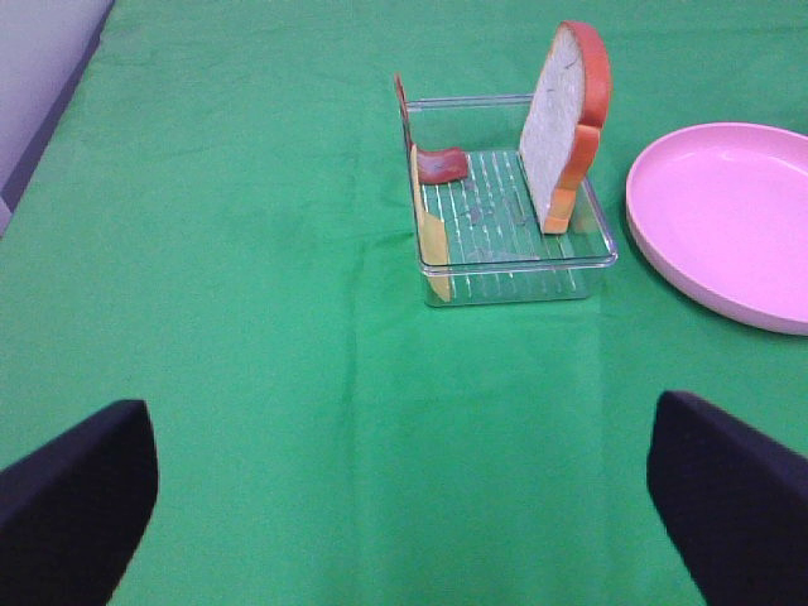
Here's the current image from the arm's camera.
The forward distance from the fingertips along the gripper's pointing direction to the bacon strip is 0.425 m.
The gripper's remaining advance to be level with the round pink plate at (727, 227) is 0.361 m.
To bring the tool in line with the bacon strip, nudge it right.
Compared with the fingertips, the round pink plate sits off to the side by 0.257 m to the right.
